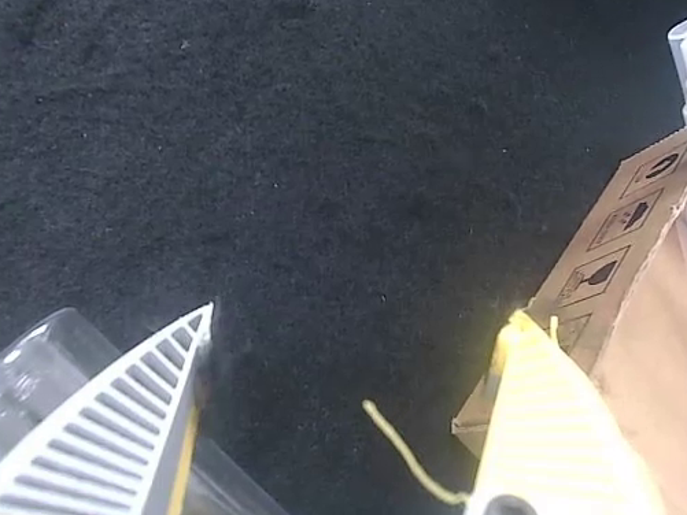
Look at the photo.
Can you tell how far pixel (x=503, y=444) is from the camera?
About 9.1 centimetres from the camera.

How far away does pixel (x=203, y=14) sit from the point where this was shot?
20.3 centimetres, roughly.

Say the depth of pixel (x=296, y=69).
Estimated at 21.2 centimetres.

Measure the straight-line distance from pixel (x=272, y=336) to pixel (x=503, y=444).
About 9.5 centimetres apart.

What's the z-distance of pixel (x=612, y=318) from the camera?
Its depth is about 17.7 centimetres.

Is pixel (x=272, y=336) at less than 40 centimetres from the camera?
yes

